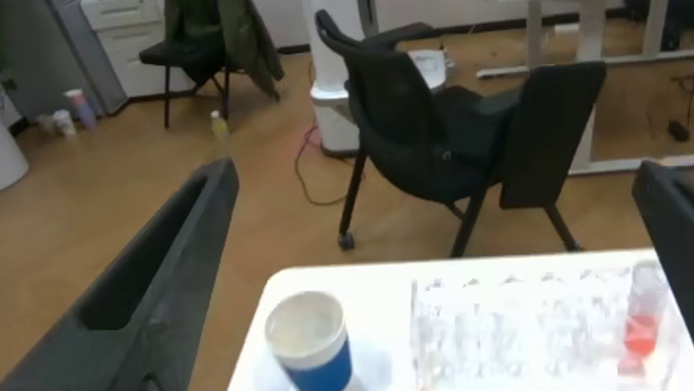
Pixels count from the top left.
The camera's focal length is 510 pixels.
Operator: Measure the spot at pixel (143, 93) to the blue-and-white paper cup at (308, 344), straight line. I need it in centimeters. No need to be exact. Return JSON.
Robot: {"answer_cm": 303}
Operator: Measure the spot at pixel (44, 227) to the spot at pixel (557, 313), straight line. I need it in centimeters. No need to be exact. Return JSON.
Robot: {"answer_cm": 229}
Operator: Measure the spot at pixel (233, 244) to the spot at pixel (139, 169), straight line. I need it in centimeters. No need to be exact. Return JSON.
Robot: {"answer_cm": 87}
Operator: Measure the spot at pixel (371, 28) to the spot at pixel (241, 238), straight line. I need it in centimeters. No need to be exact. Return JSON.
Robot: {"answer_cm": 94}
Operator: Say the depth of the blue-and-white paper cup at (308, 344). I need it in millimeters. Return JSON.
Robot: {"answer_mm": 464}
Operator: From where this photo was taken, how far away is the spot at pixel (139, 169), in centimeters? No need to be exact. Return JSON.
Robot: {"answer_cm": 248}
